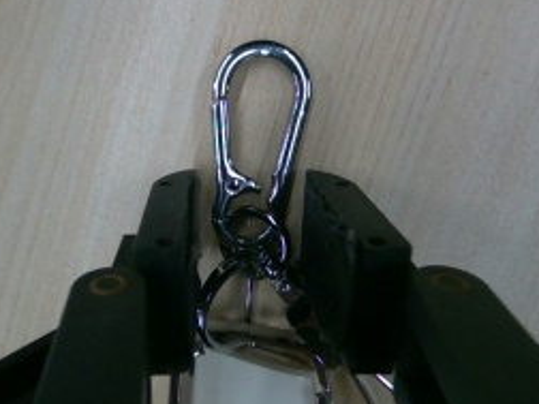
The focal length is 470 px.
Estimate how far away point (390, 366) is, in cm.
7.4
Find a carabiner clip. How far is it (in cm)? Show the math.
Position in the image: (238, 184)
Edge pixels: (262, 41), (262, 242)
Apparent size = 242 - 41 = 201 px
Physical size ≈ 4.4 cm
Distance = focal length * physical size / apparent size = 470 * 4.4 / 201 = 10.3 cm
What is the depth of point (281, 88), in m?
0.106
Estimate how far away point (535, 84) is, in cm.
10.0
